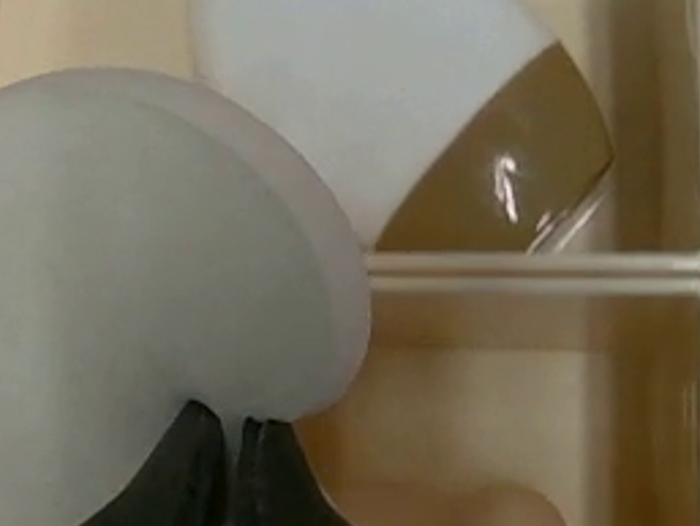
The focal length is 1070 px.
<question>Depth order question: does the spot at (178, 14) come after the spot at (192, 203) going away from the camera? Answer yes or no.</question>
<answer>yes</answer>
<question>which one is more distant the spot at (162, 151) or the spot at (543, 295)
Reply in plain English.</question>
<answer>That would be the spot at (543, 295).</answer>
<question>Can you measure the spot at (178, 14) to the spot at (162, 151)? No need to be exact. Reply in plain English.</question>
<answer>0.13 m</answer>
<question>Tell me the distance from the camera to the spot at (134, 121). No need to be exact. Reply in plain English.</question>
<answer>Estimated at 0.13 m.</answer>
<question>How far does the spot at (527, 491) lie from the point of view of this shot? No need to be exact. Reply in plain English.</question>
<answer>I'd say 0.20 m.</answer>
<question>distance from camera to the spot at (53, 524)? No need to be exact. Reply in plain English.</question>
<answer>It's 0.15 m away.</answer>
<question>I'd like to know the distance between the spot at (527, 491) and the spot at (53, 524). No need to be exact. Reply in plain English.</question>
<answer>Best guess: 0.09 m.</answer>
